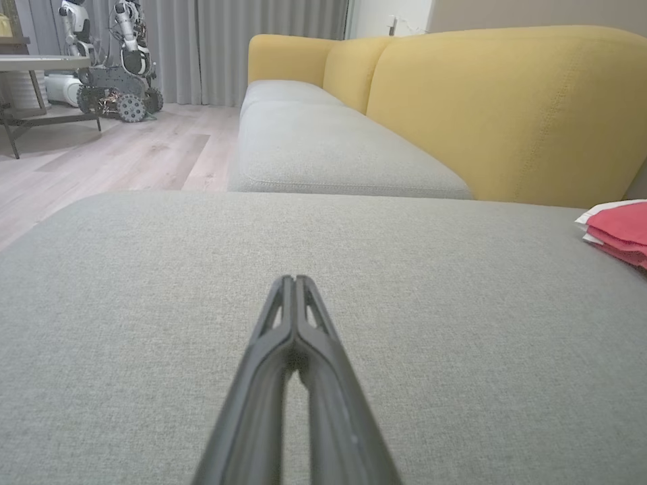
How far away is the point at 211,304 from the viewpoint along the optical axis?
0.275m

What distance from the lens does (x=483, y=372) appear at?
257 mm

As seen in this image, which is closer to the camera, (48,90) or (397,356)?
(397,356)

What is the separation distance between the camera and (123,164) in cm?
163.2

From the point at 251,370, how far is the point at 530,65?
893 mm

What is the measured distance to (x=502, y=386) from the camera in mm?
250

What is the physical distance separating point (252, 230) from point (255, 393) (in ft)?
1.121

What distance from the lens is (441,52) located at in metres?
1.074

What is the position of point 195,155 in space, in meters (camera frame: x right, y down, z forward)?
(-0.751, -0.514, 1.893)

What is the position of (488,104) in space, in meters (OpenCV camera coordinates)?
(0.393, -0.331, 0.832)

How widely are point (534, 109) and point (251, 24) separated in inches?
131.70

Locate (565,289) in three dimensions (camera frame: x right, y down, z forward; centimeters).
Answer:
(24.9, 4.9, 35.6)

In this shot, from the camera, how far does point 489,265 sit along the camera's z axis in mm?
378

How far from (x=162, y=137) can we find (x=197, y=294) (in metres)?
2.247

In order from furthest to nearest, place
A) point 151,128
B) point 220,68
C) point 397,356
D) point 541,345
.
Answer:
point 220,68, point 151,128, point 541,345, point 397,356

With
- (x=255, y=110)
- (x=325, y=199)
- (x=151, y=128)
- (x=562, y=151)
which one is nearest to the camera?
(x=325, y=199)

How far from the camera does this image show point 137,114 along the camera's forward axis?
8.108 ft

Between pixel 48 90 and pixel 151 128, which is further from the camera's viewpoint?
pixel 48 90

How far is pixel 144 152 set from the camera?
5.998ft

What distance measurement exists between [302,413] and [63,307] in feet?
0.718

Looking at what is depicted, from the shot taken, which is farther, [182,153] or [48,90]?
[48,90]

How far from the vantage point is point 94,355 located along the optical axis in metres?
0.219

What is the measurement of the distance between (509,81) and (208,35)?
3.345 metres
